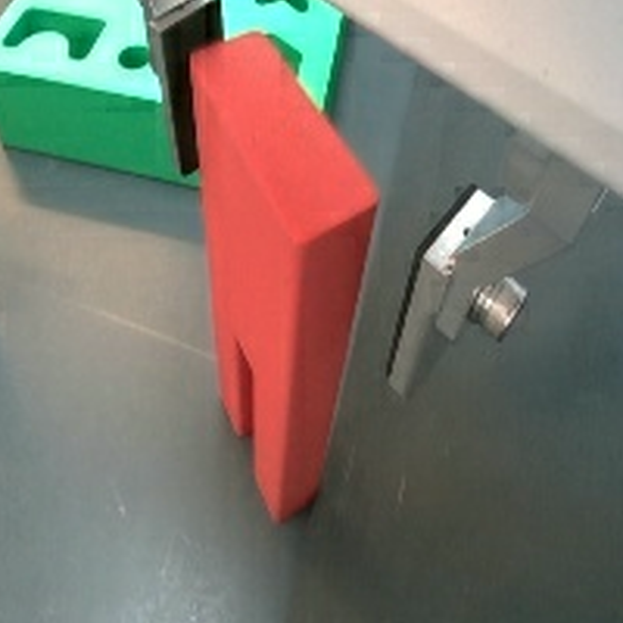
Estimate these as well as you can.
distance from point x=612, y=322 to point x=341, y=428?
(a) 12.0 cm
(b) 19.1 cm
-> a
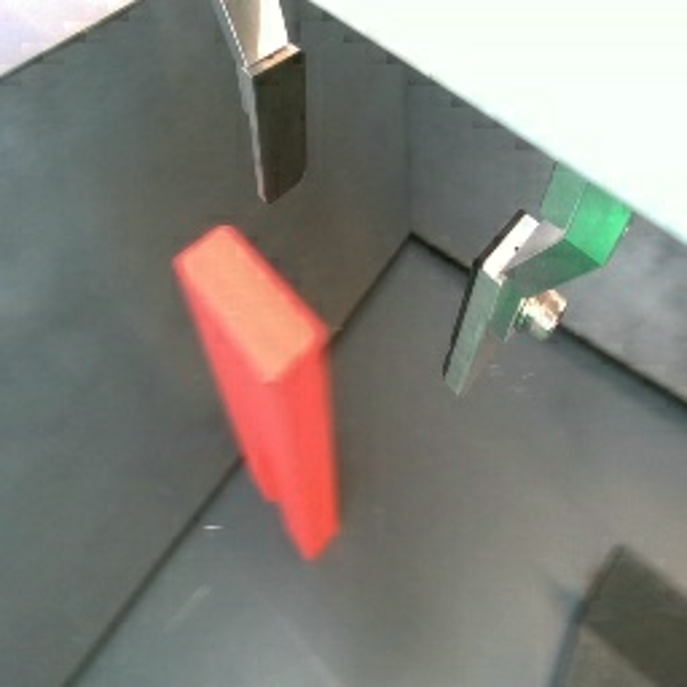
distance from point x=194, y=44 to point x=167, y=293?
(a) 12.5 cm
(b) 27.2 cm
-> a
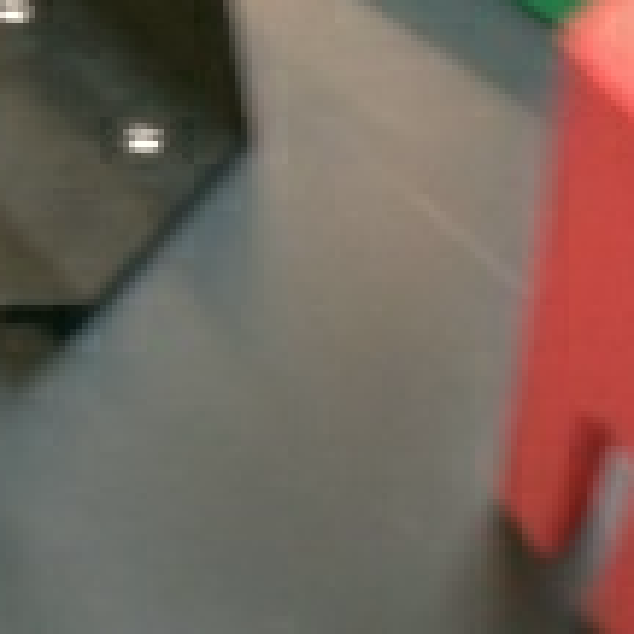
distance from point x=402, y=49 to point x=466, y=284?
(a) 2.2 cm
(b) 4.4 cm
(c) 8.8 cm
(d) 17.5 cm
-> c
